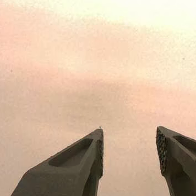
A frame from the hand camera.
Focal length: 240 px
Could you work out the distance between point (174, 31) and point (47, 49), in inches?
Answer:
7.0 inches
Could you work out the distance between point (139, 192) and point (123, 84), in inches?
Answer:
6.4 inches
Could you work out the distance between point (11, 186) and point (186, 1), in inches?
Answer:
14.2 inches
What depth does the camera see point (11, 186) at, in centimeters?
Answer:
34.6 centimeters
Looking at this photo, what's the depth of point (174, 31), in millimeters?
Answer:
330 millimeters
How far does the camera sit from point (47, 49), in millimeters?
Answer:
330 millimeters
